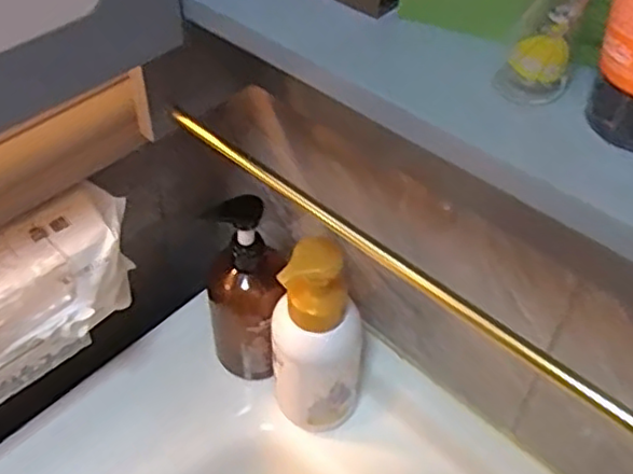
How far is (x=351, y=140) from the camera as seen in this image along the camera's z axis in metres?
0.574

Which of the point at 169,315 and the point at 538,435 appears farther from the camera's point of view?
the point at 169,315

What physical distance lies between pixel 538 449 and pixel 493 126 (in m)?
0.336

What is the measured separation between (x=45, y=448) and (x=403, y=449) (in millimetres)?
322

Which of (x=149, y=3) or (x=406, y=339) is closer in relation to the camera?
(x=149, y=3)

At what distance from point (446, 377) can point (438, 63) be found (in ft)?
1.069

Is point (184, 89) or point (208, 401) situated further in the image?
point (208, 401)

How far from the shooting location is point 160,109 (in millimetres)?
498

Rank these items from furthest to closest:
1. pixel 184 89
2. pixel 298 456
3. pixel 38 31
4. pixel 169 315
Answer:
1. pixel 169 315
2. pixel 298 456
3. pixel 184 89
4. pixel 38 31

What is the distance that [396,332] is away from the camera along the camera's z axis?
2.096ft

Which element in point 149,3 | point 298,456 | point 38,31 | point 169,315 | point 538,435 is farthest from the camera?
point 169,315

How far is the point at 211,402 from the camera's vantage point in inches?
26.45

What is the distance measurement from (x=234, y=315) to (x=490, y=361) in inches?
8.41

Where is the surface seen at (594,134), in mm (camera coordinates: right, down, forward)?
(122, -47, 330)

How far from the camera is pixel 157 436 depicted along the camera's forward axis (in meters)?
0.651

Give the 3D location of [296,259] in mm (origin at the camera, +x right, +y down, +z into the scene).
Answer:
(-16, 16, 511)

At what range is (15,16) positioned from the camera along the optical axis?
32.9cm

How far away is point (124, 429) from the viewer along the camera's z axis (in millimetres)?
652

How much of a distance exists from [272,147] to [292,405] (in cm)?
23.1

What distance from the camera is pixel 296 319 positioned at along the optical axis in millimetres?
561

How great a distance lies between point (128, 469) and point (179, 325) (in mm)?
149

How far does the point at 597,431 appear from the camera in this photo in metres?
0.568

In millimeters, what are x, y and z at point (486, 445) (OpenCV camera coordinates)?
(134, 167, 609)
